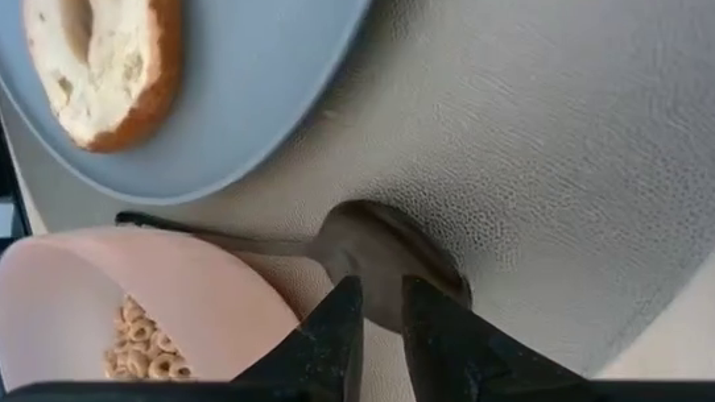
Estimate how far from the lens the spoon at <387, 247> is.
About 139 mm.
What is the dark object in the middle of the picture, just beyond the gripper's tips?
It is a dark spoon or ladle with a large rounded head.
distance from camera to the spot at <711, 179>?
Looks like 103 mm.
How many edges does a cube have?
A cube has 12 edges.
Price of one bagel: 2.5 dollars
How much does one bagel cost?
2.5 dollars
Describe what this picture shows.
A black gripper is over a dark utensil on a grey textured surface, with a pink container of ring-shaped cereal and a blue-grey plate holding a cut bagel nearby.
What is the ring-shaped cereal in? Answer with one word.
Bowl
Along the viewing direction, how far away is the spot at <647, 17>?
The camera is 103 mm from the spot at <647, 17>.
